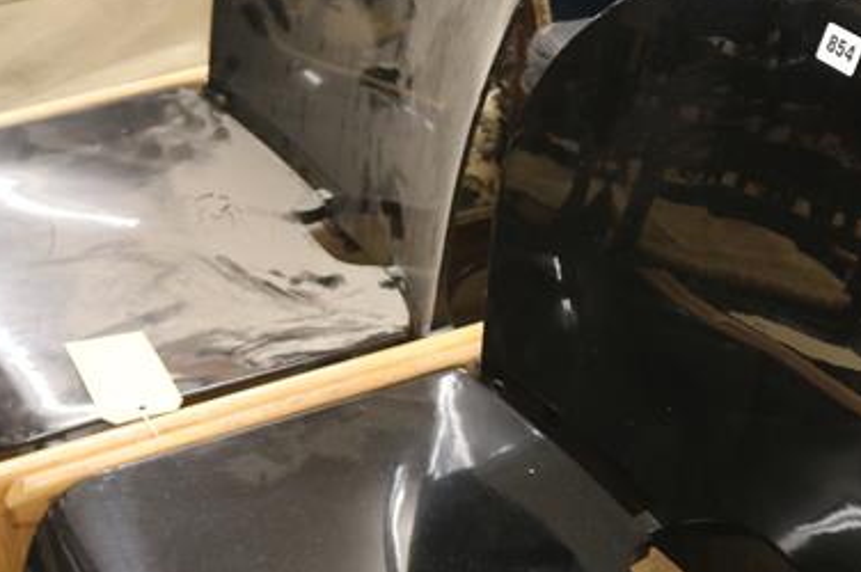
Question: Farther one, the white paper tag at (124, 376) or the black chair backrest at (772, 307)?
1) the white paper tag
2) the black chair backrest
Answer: 1)

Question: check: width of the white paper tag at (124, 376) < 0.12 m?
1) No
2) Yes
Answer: 2)

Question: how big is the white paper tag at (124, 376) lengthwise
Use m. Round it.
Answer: 0.1 m

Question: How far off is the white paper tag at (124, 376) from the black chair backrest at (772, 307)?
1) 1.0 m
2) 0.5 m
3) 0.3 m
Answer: 2)

